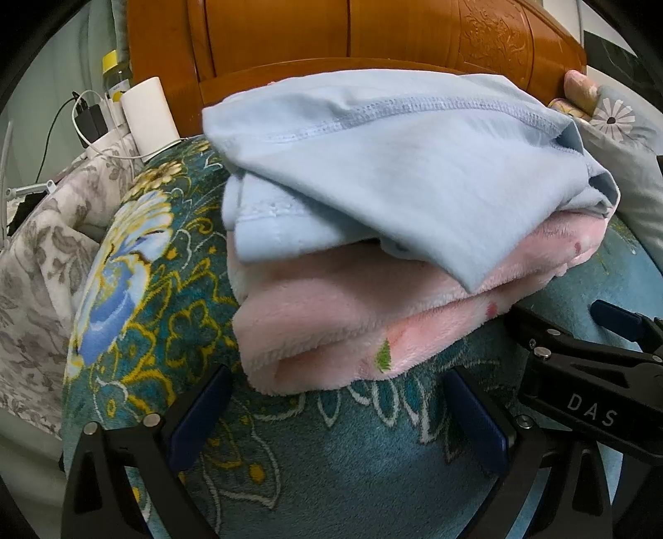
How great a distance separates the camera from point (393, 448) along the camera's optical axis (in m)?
0.079

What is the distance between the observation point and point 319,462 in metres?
0.078

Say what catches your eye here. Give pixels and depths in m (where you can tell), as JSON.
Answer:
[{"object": "grey floral cloth", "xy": [37, 265]}, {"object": "folded pink fleece garment", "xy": [331, 327], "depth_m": 0.073}, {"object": "white cylinder", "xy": [149, 111]}, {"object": "teal flowered blanket", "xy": [331, 456], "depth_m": 0.078}, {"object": "carved wooden headboard", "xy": [352, 37]}, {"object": "folded light blue garment", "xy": [385, 174]}]

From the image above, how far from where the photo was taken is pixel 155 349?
111 millimetres

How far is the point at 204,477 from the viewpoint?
0.240 ft

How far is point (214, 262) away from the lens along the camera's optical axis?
147 mm

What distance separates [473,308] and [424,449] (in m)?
0.059

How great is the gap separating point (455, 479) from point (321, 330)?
0.076 m

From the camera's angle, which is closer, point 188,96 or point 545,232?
point 545,232

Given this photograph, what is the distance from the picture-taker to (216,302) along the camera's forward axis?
12.8 cm

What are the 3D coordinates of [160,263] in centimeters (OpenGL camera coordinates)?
(-12.6, 1.9, -15.2)

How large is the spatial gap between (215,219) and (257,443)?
0.160 m

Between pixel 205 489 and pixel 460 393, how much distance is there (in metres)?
0.106

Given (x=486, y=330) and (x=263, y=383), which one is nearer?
(x=263, y=383)

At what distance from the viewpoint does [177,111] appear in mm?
308

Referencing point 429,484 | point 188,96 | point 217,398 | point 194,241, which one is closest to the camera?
point 429,484

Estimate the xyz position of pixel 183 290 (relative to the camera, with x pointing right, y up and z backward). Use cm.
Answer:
(-9.2, 0.0, -13.5)

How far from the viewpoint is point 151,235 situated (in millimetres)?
175
